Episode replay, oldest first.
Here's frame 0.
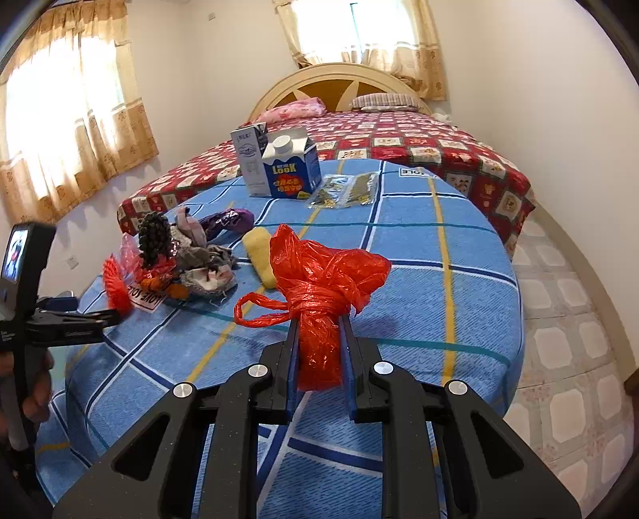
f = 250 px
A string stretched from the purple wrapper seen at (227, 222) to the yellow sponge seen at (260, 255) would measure 4 inches.
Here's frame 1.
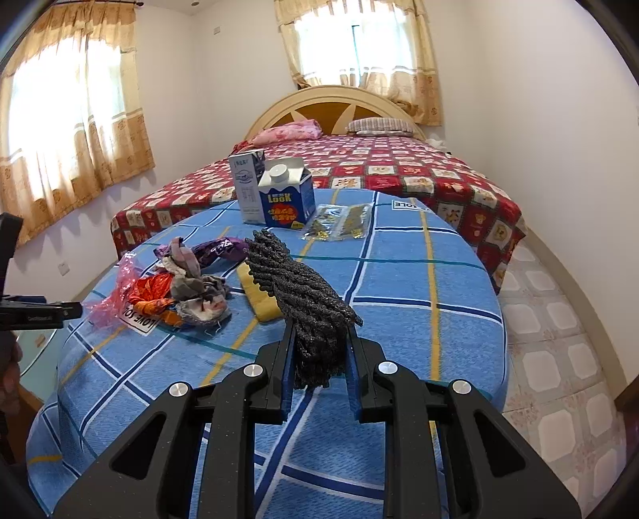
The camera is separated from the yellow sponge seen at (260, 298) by 9 inches.
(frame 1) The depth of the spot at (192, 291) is 8 inches.
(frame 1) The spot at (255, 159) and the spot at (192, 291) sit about 10 inches from each other.
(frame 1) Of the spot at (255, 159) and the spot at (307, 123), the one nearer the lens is the spot at (255, 159).
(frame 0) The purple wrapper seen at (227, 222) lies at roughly 11 inches from the camera.
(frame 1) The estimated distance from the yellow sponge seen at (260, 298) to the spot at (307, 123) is 89 inches.
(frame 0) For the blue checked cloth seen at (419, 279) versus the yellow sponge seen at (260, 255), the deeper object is the yellow sponge.
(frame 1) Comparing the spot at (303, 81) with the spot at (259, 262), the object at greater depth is the spot at (303, 81).
